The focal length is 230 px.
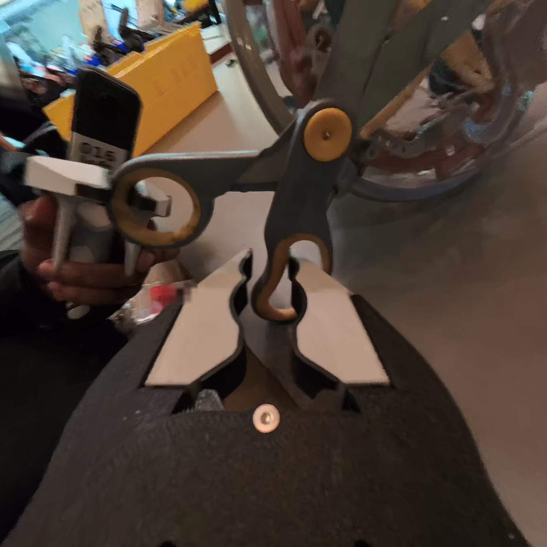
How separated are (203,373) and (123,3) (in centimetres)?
563.4

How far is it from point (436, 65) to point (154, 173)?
0.12 m

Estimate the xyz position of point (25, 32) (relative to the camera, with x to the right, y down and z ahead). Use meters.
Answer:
(-3.980, -3.857, 3.679)

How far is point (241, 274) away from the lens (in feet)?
0.35

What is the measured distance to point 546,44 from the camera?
80mm

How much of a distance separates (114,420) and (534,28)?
176mm

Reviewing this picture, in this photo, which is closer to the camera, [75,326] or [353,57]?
[353,57]

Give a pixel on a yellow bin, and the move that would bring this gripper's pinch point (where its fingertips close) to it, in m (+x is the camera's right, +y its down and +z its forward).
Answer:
(165, 80), offset (-0.196, -0.339, 0.266)

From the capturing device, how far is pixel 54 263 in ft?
0.41

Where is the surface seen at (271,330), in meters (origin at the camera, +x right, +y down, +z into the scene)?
(-0.002, 0.038, 0.155)

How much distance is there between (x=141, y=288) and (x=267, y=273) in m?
0.14

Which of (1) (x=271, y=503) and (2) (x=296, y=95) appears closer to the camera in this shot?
(1) (x=271, y=503)

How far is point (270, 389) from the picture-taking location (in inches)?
5.33

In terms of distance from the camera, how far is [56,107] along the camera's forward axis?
46.1 cm

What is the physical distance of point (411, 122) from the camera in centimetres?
10.1

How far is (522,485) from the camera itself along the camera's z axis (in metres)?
0.09

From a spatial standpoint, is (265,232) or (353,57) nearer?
(353,57)

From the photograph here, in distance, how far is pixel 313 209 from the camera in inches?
3.80
